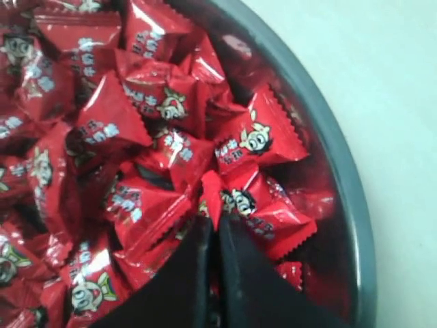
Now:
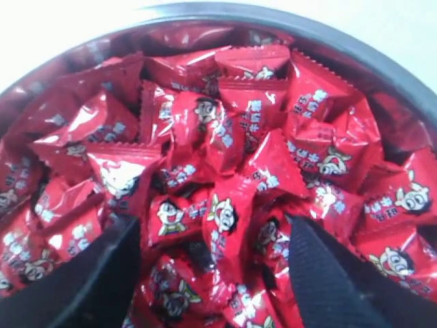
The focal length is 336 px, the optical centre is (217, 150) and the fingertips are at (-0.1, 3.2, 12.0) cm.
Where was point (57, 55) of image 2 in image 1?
out of view
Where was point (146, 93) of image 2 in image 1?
out of view
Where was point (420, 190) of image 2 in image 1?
[261, 129]
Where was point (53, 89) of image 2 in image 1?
out of view
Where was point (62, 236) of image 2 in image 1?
out of view
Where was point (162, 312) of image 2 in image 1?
out of view
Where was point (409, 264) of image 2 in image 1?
[250, 203]
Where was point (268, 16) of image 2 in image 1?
out of view
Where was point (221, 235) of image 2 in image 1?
[42, 190]
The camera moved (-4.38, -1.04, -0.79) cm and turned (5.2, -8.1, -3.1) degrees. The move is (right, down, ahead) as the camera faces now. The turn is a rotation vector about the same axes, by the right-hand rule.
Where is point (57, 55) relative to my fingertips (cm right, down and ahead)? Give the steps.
Same point in image 1: out of view, so can't triangulate
Depth by eye ≈ 13.5 cm
Right of the camera = (x - centre x) × depth / focal length = (57 - 217) × 13.5 / 336 = -6.4 cm
Down from the camera = (y - centre y) × depth / focal length = (55 - 150) × 13.5 / 336 = -3.8 cm
From the fingertips = (right, down, depth) - fingertips = (-6.4, -3.8, 13.5) - (-0.1, 3.2, 12.0) = (-6.3, -7.0, 1.5) cm
Between the fingers? no
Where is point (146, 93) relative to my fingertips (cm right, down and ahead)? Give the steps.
Same point in image 1: out of view, so can't triangulate
Depth by eye ≈ 15.0 cm
Right of the camera = (x - centre x) × depth / focal length = (146 - 217) × 15.0 / 336 = -3.2 cm
Down from the camera = (y - centre y) × depth / focal length = (93 - 150) × 15.0 / 336 = -2.5 cm
From the fingertips = (right, down, depth) - fingertips = (-3.2, -2.5, 15.0) - (-0.1, 3.2, 12.0) = (-3.1, -5.7, 3.0) cm
Between the fingers? no
